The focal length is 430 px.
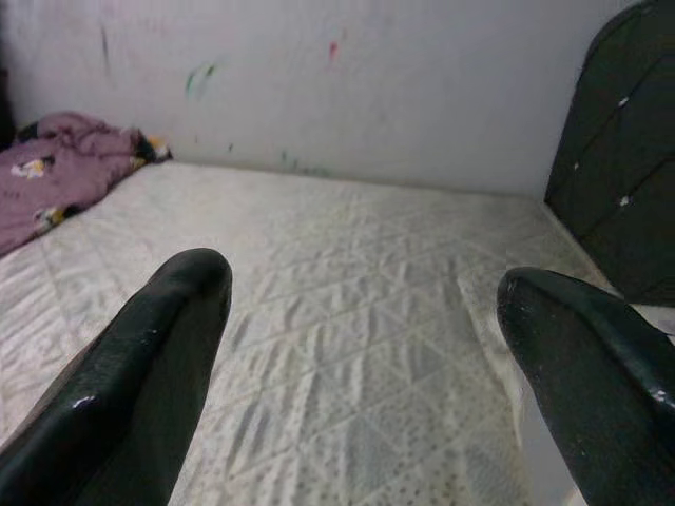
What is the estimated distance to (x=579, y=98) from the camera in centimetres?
114.3

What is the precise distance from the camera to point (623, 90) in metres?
0.935

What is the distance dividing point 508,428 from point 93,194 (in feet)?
3.658

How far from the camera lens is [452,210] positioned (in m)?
1.213

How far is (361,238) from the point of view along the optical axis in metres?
1.030

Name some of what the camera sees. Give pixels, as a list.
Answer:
- pale wall [369, 85]

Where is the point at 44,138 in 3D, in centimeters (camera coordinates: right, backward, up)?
(-96.5, -138.6, 36.9)

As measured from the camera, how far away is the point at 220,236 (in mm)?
999

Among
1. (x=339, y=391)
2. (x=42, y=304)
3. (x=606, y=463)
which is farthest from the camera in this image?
(x=42, y=304)

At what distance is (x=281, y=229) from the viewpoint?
3.443 feet

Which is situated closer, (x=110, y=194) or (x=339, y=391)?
(x=339, y=391)

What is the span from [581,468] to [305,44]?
1347 mm

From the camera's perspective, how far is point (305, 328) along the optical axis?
72.6 cm

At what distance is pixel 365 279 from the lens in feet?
2.861

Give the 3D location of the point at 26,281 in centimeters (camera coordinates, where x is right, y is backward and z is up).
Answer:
(-59.5, -80.5, -5.8)

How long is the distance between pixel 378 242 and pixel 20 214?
84.0cm

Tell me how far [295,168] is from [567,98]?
0.834 m

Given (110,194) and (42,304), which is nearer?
(42,304)
